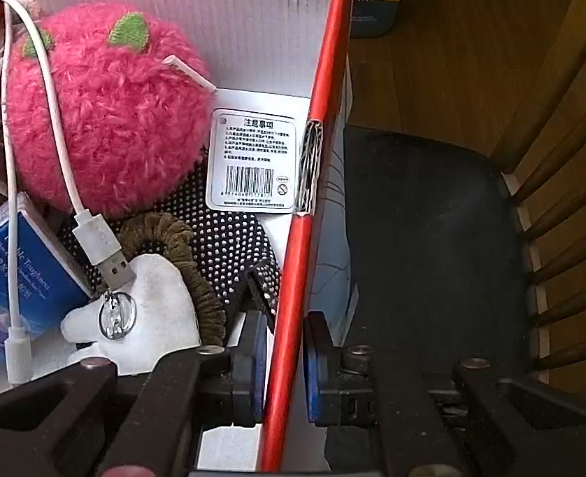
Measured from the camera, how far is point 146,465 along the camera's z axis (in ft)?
0.21

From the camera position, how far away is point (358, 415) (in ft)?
0.33

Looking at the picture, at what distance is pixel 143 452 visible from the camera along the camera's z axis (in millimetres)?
68

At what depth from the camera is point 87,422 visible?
2.93 inches

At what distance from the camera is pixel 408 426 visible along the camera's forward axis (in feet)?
0.25
